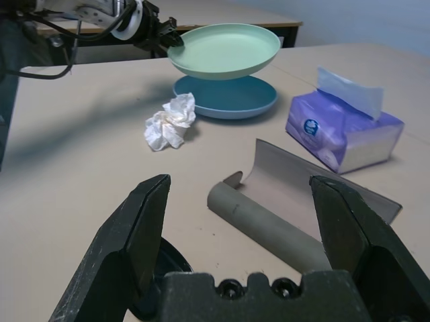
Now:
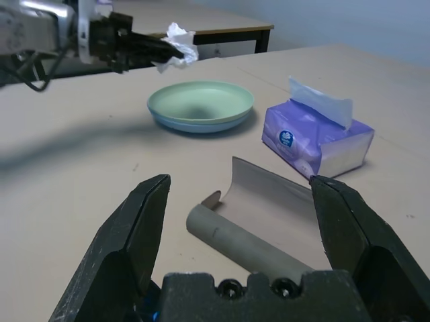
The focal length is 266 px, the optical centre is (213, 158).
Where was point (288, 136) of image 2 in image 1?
[313, 125]
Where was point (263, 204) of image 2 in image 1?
[284, 188]
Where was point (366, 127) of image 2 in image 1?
[396, 120]
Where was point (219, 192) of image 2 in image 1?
[241, 172]
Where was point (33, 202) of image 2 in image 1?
[64, 172]
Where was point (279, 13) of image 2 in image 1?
[309, 10]
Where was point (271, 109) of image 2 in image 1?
[297, 98]
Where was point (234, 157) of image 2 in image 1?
[257, 140]
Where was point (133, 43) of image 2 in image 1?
moved
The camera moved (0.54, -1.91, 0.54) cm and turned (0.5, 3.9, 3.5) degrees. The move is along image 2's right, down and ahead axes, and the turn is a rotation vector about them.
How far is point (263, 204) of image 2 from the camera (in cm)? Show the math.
Same point in image 1: (284, 188)
Lens distortion: small
Without the rotation = (284, 188) rotated by (-0.5, -3.9, -3.5) degrees = (267, 186)
Shift in y = 186 - 204 = -18 px
Pixels from centre = 186 - 158 = 28 px
Depth = (focal length * move down - pixels from centre * move ahead) / shift = (266 * (-1.91) - 28 * 0.54) / (-18) = (-508.06 - 15.12) / (-18) = -523.18 / (-18) = 29.1 cm
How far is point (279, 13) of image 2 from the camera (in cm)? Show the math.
Same point in image 1: (309, 10)
Lens distortion: small
Without the rotation = (309, 10) rotated by (-0.5, -3.9, -3.5) degrees = (280, 11)
Shift in y = 11 - 13 = -2 px, too small to triangulate
Depth ≈ 179.2 cm
